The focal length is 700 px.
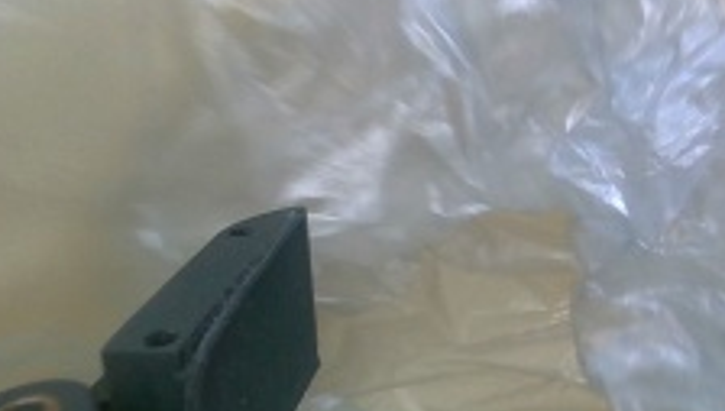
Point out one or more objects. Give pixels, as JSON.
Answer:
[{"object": "bag", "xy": [561, 144]}]

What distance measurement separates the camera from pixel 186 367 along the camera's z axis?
0.07m

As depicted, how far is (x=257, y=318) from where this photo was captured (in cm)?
8.4

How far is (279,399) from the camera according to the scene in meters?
0.09

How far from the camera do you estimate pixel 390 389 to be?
0.20 meters

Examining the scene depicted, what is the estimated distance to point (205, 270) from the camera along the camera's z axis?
0.09m

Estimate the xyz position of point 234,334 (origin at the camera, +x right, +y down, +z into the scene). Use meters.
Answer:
(-0.013, 0.014, 0.077)

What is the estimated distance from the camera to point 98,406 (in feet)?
0.23

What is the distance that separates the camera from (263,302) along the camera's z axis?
0.282ft

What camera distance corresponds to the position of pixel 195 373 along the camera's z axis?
0.07 m
